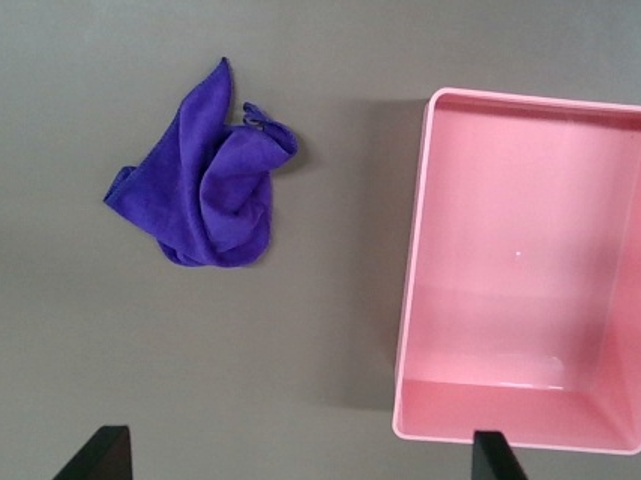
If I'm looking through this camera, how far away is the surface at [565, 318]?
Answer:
615 millimetres, roughly.
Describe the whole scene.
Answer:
A crumpled purple cloth lies on a plain grey surface, to the left of an empty pink bin that runs past the right edge of the photo. Two dark gripper fingertips poke in at the bottom edge.
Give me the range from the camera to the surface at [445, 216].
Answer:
594 millimetres.
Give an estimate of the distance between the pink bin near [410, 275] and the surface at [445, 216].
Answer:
Looks like 96 millimetres.
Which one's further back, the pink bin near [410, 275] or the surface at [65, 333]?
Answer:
The surface at [65, 333] lies farther out.
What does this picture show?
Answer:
It shows a crumpled purple cloth and an empty pink bin on a grey surface, seen from above, with the tips of a gripper at the bottom.
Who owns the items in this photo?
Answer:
The photo can't show who owns them.
